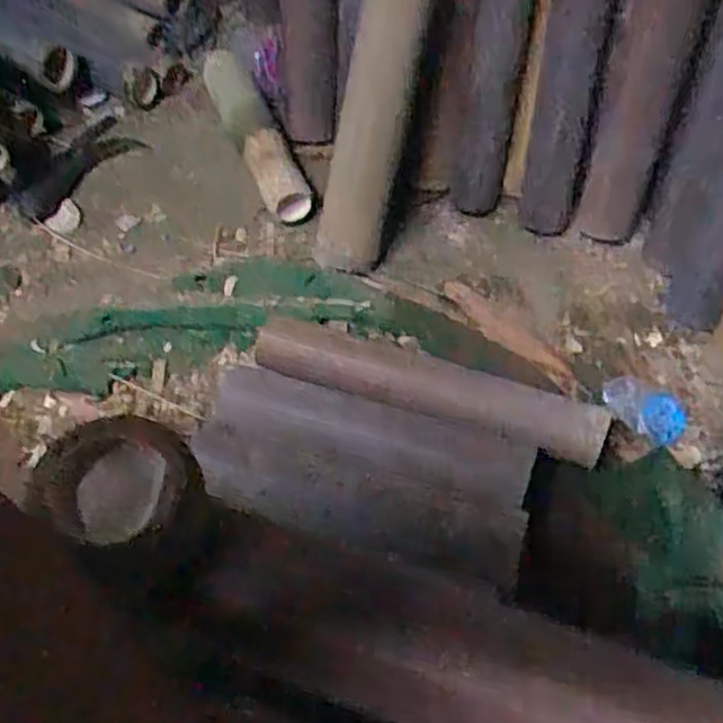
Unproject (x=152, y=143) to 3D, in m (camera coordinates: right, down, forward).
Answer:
(-0.312, -0.326, 1.148)

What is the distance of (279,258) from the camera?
102.0cm

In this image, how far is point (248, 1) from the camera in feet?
3.696

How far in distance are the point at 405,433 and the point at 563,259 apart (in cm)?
34.9

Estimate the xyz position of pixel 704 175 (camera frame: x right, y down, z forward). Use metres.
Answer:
(0.411, -0.223, 0.921)

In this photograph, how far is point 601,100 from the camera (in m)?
0.853

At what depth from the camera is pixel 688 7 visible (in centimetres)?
66.7

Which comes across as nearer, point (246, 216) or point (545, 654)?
point (545, 654)

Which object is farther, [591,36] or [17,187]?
[17,187]

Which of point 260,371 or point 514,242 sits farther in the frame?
point 514,242

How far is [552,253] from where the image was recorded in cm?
101.2

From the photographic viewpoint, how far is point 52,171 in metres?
1.086

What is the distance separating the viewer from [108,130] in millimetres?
1145

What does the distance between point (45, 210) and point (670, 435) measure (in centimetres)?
84.8

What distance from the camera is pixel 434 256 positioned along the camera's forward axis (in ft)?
3.487

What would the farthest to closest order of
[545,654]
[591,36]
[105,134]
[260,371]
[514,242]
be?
[105,134] > [514,242] > [260,371] > [591,36] > [545,654]

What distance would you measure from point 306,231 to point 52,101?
45.6cm

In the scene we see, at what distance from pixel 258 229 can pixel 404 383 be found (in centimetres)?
34.1

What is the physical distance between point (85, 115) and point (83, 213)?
18.6cm

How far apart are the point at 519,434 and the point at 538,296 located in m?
0.280

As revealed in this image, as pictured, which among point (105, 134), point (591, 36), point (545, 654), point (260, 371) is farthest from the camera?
point (105, 134)

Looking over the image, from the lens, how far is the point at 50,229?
1.018m

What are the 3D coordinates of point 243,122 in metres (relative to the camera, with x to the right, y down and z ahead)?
(-0.169, -0.343, 1.102)
